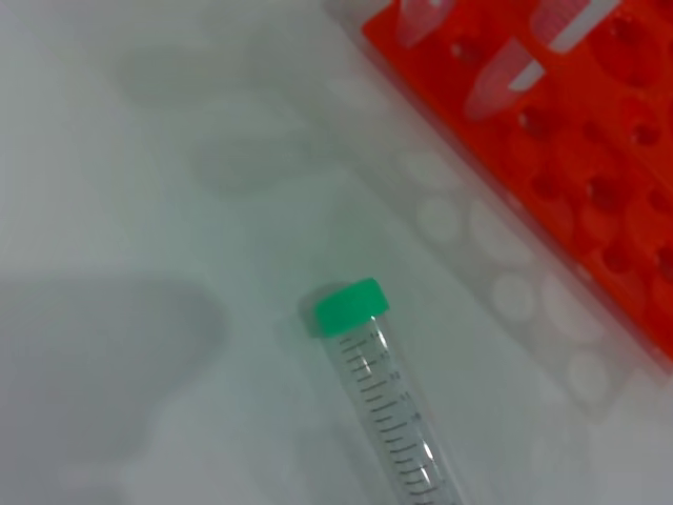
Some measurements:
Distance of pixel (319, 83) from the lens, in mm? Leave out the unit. 211
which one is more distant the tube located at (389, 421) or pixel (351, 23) pixel (351, 23)
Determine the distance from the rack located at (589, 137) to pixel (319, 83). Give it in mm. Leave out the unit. 96
